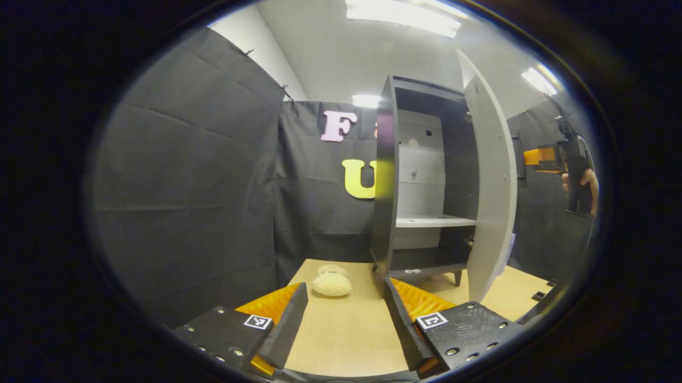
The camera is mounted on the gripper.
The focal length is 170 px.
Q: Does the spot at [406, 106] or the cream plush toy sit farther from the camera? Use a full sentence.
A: Out of the spot at [406, 106] and the cream plush toy, the one further from the camera is the spot at [406, 106].
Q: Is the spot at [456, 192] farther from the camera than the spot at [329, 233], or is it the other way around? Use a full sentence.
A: Between the spot at [456, 192] and the spot at [329, 233], the greater distance from the camera belongs to the spot at [329, 233].
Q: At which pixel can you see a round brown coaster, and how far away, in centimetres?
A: No round brown coaster in view, so I can't say.
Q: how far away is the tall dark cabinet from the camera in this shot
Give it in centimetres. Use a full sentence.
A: The depth at the tall dark cabinet is 68.9 cm.
